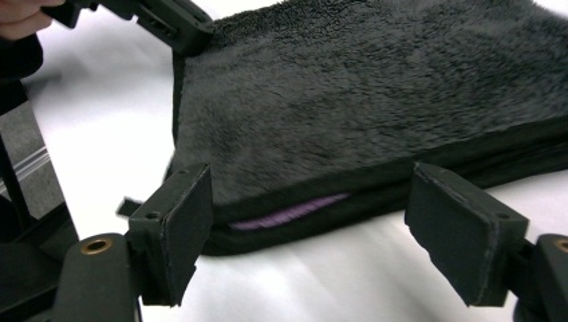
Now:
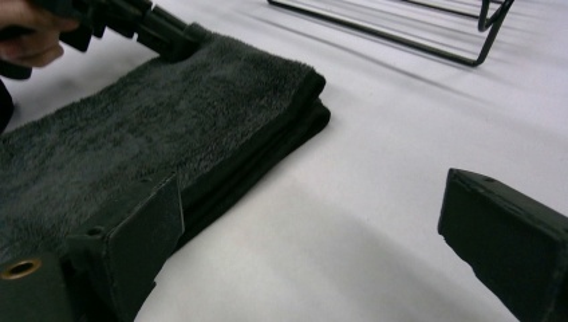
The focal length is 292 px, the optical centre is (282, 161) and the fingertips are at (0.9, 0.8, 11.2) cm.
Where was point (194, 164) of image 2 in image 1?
[417, 133]
